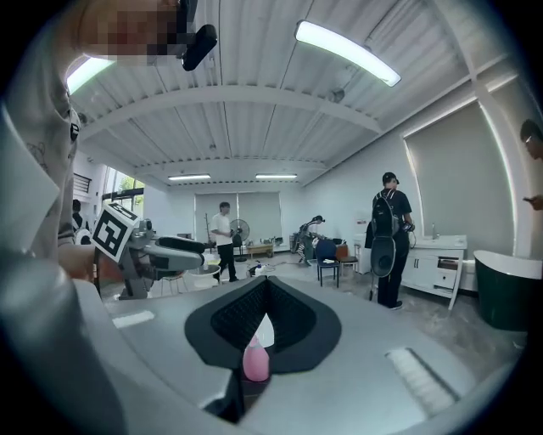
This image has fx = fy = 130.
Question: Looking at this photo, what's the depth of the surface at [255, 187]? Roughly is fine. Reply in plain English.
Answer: The distance between the lens and the surface at [255, 187] is 4.9m.

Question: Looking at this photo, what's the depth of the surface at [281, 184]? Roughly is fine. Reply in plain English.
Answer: The distance between the lens and the surface at [281, 184] is 5.1m.

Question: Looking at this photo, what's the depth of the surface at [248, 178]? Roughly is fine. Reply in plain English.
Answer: The distance between the lens and the surface at [248, 178] is 4.6m.

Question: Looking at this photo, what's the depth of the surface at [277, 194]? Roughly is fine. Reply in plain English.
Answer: The distance between the lens and the surface at [277, 194] is 5.1m.

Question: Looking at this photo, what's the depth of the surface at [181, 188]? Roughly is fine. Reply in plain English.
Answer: The distance between the lens and the surface at [181, 188] is 4.4m.

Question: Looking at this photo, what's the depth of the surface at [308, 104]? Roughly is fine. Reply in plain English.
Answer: The distance between the lens and the surface at [308, 104] is 1.3m.

